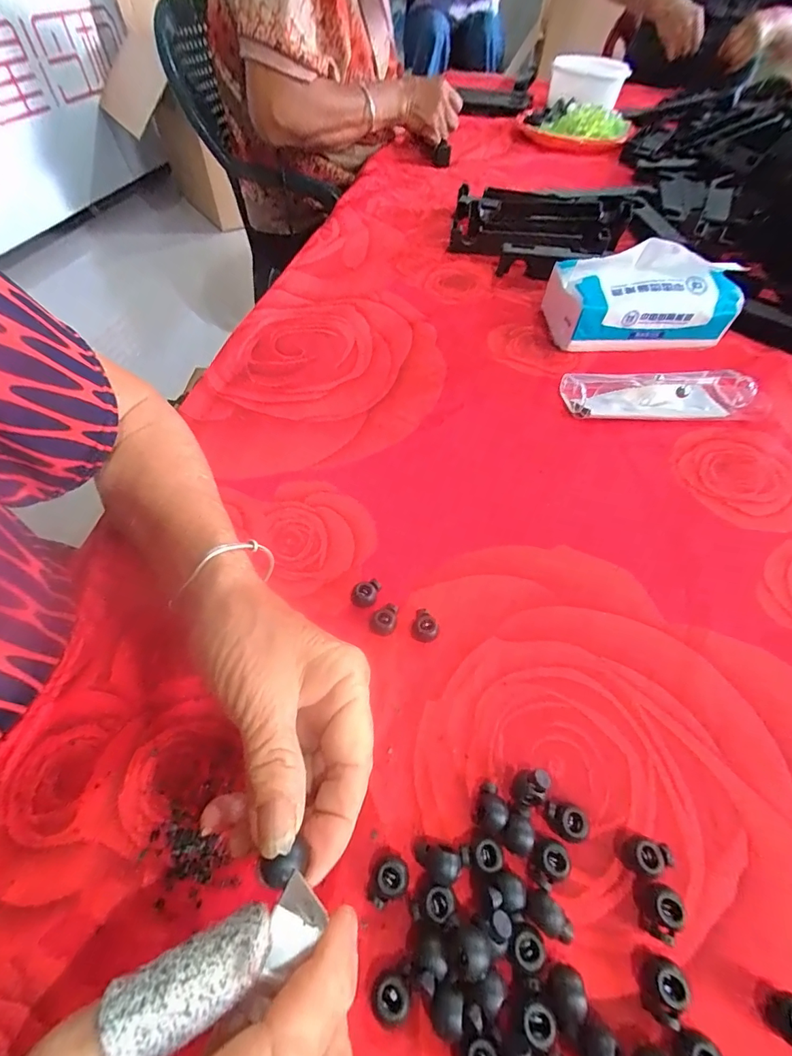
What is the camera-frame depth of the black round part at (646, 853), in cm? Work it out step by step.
Edge pixels: (620, 845), (671, 867)
Actual span across the line of sight: about 2.5 cm
Span in the image = sqrt((671 - 620)^2 + (867 - 845)^2) = 56 px
Focal length: about 420 px
Depth = focal length * actual span / span in the image = 420 * 2.5 / 56 = 18.8 cm
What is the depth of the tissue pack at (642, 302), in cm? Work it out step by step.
Edge pixels: (541, 302), (744, 294)
Actual span across the line of sight: about 20.0 cm
Span in the image = sqrt((744 - 541)^2 + (302 - 294)^2) = 203 px
Depth = focal length * actual span / span in the image = 420 * 20.0 / 203 = 41.4 cm
